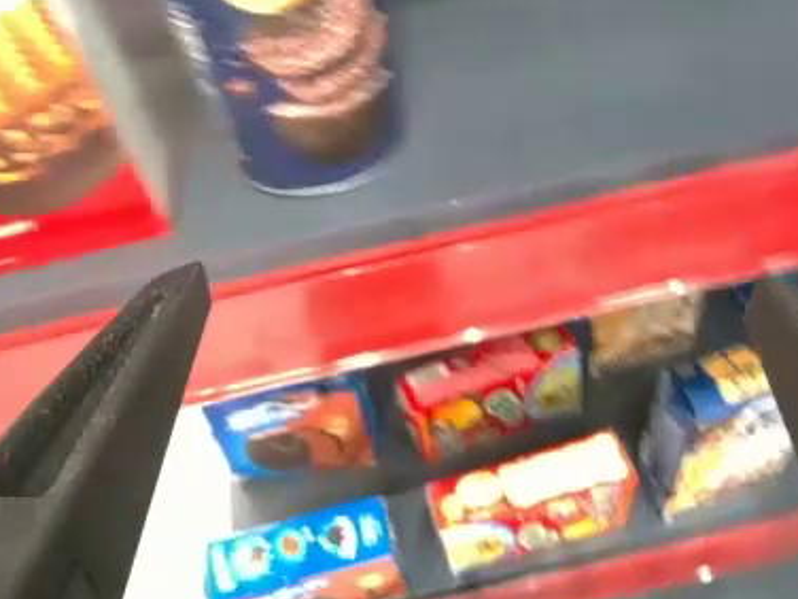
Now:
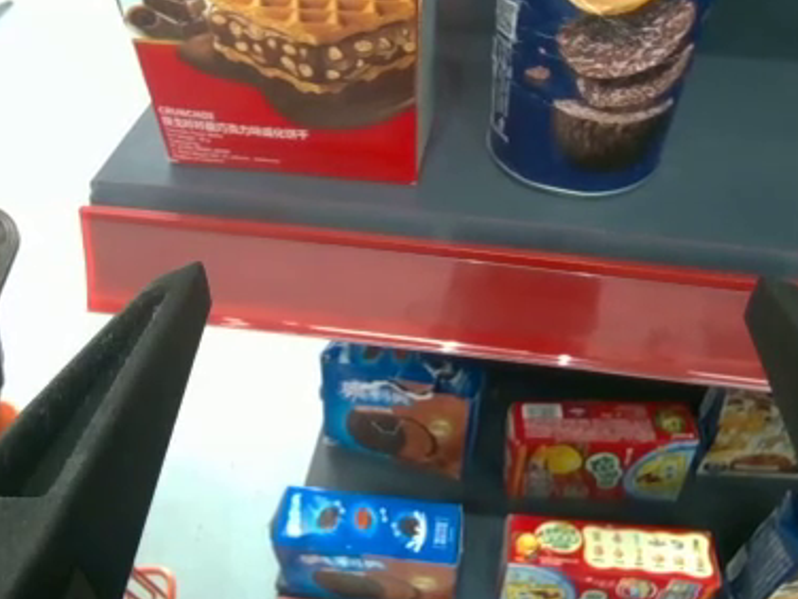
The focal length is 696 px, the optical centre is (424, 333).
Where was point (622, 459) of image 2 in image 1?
[517, 391]
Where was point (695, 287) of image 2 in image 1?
[477, 243]
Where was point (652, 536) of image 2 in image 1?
[561, 453]
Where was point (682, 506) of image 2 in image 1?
[587, 411]
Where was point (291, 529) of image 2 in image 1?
[224, 585]
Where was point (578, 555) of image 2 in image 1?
[501, 499]
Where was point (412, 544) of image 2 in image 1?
[344, 551]
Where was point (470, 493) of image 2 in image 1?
[391, 473]
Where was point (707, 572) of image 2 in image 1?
[623, 467]
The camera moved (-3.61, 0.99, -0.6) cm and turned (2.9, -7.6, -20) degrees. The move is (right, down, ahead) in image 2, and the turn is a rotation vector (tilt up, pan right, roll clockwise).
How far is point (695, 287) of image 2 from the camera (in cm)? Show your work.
Match in image 1: (477, 243)
Lens distortion: small
With the camera's turn undone = (477, 243) rotated by (-2.9, 7.6, 20) degrees = (591, 316)
Shift in x = 591 - 695 = -104 px
Pixels from centre = 591 - 424 = 167 px
Depth = (focal length * move right - pixels from centre * move ahead) / shift = (696 * (-3.61) - 167 * (-0.6)) / (-104) = (-2512.56 - (-100.2)) / (-104) = -2412.36 / (-104) = 23.2 cm
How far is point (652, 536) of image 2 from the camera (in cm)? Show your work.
Match in image 1: (561, 453)
Lens distortion: small
With the camera's turn undone = (561, 453) rotated by (-2.9, 7.6, 20) degrees = (602, 551)
Shift in x = 602 - 652 = -50 px
Pixels from centre = 602 - 424 = 178 px
Depth = (focal length * move right - pixels from centre * move ahead) / shift = (696 * (-3.61) - 178 * (-0.6)) / (-50) = (-2512.56 - (-106.8)) / (-50) = -2405.76 / (-50) = 48.1 cm
